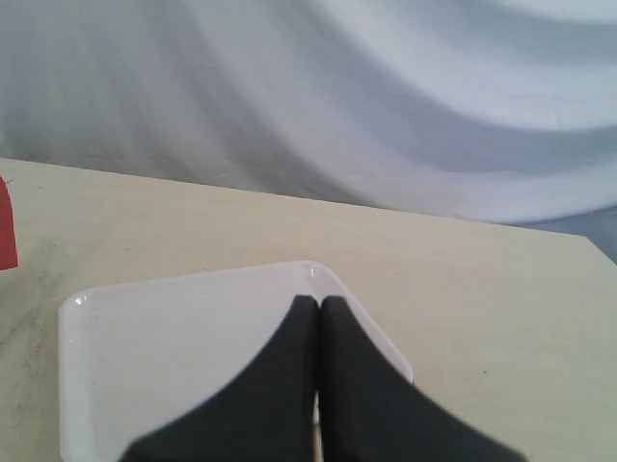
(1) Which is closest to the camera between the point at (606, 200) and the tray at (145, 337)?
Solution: the tray at (145, 337)
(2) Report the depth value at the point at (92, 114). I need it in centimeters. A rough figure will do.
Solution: about 108 cm
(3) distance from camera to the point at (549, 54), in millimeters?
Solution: about 1095 mm
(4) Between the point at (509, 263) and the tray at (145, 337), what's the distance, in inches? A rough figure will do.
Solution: about 18 in
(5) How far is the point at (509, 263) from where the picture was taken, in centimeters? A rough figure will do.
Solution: about 61 cm
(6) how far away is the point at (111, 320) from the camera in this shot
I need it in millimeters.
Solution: about 418 mm
